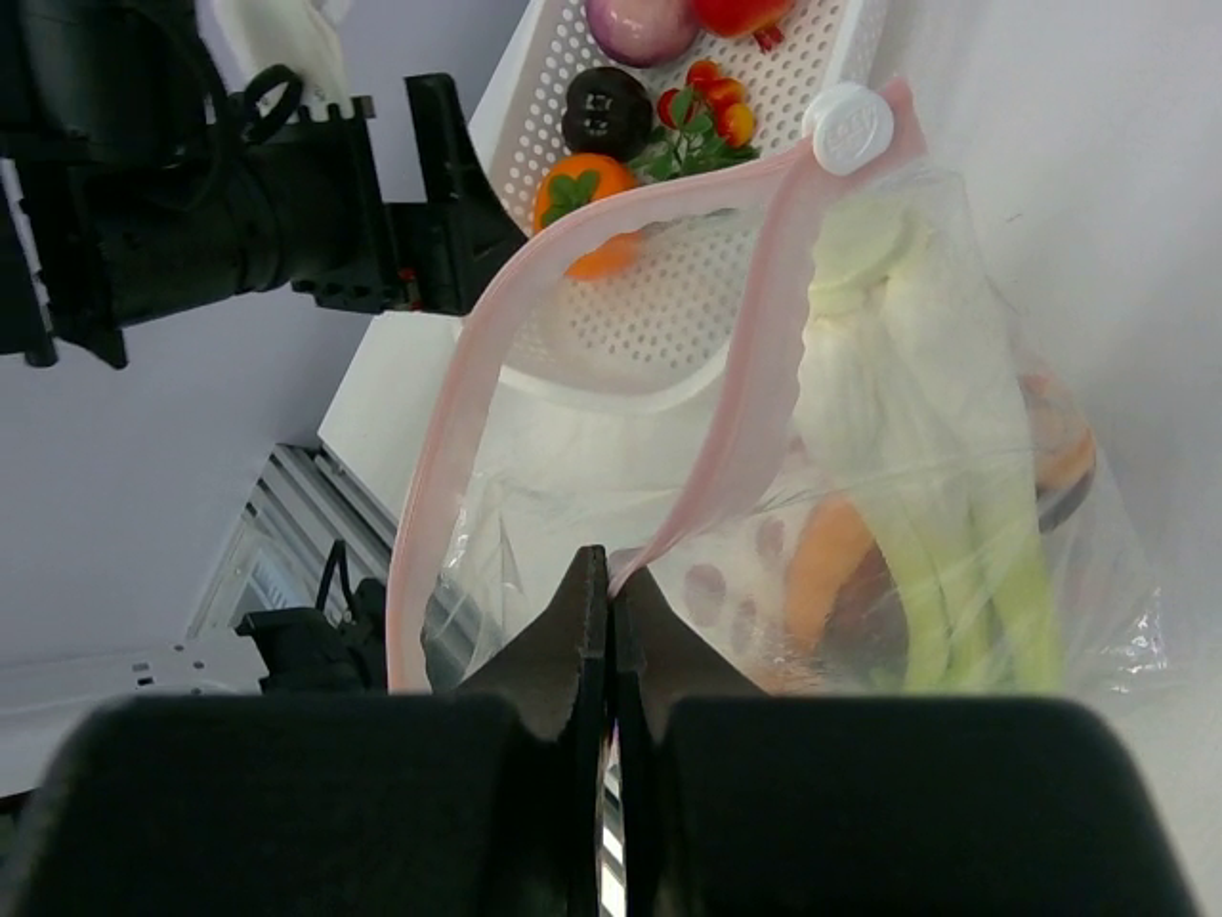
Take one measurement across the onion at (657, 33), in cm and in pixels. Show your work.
Physical size ≈ 7.2 cm
Opposite edges: (592, 33), (697, 33)
Size in the image = 697 − 592 = 105 px
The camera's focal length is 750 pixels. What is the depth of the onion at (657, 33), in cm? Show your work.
Depth = focal length × physical size ÷ size in the image = 750 × 7.2 ÷ 105 = 51.4 cm
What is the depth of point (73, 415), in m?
0.61
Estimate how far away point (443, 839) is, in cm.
3.1
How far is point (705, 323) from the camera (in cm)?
49.4
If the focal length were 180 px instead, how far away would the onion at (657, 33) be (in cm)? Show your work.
Depth = focal length × physical size ÷ size in the image = 180 × 7.2 ÷ 105 = 12.3 cm
